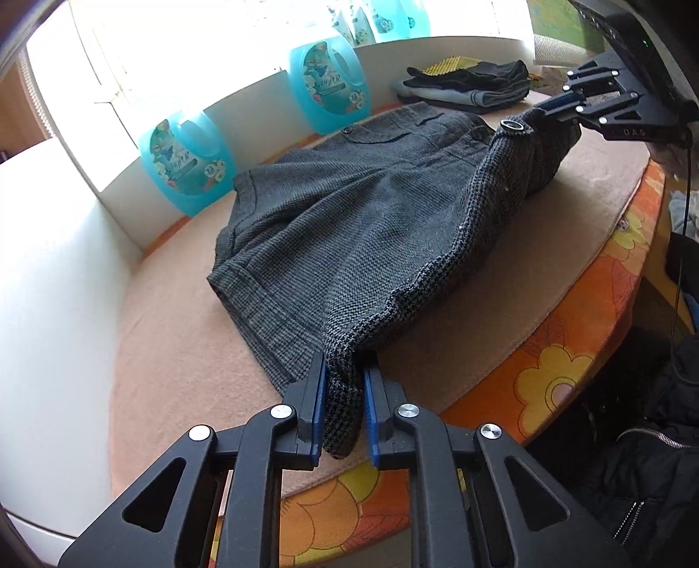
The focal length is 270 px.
Q1. Give an estimate of the distance between the surface at <424, 334> and the beige mat seen at <175, 332>. [centimeters] Just the number. If it isn't there, say 'None'.
A1. 27

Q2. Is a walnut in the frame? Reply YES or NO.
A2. NO

Q3. Is there an orange flowered tablecloth in this image? Reply YES or NO.
A3. YES

